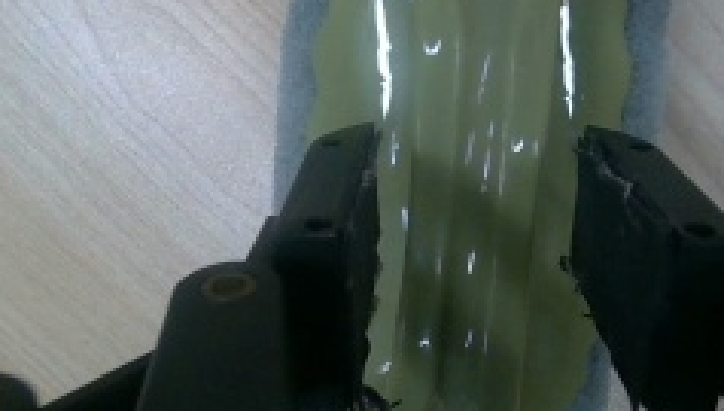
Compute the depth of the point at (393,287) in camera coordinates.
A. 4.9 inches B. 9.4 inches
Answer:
A. 4.9 inches
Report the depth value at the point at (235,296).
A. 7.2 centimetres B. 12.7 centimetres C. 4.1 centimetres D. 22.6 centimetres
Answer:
A. 7.2 centimetres
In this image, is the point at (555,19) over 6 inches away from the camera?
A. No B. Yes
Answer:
A. No
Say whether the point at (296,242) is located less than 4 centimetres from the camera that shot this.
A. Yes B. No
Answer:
B. No
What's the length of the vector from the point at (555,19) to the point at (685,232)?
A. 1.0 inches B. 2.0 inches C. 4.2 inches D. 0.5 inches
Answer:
B. 2.0 inches
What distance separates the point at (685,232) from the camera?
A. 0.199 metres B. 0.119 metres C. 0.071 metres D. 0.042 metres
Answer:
C. 0.071 metres
